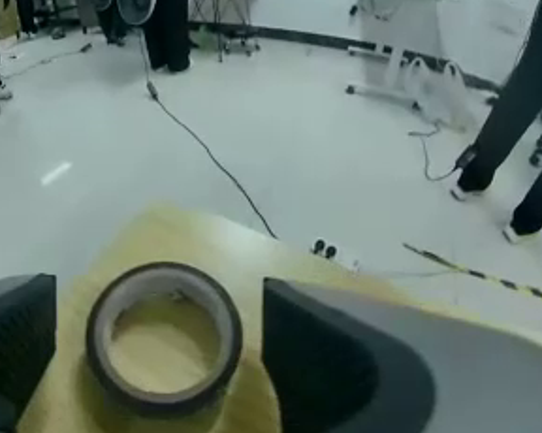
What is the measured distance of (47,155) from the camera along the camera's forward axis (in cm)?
115.5

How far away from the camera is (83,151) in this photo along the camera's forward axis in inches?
48.48

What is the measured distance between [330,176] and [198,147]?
653 millimetres

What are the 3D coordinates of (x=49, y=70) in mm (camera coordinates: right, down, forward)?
(-1975, -1317, 1830)

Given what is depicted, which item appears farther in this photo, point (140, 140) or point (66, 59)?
point (66, 59)

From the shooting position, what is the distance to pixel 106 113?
58.12 inches

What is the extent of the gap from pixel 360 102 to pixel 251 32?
4.642ft

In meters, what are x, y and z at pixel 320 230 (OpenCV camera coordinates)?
(0.191, 0.055, 1.182)

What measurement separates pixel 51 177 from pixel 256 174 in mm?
997

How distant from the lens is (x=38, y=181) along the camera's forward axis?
1037 mm

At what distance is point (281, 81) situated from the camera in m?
2.027

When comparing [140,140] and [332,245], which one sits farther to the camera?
[140,140]

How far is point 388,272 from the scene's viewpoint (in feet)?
3.639

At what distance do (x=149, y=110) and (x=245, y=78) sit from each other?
2.713ft

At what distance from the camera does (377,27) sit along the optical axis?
2470 mm

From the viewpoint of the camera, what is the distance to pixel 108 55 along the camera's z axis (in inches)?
84.64
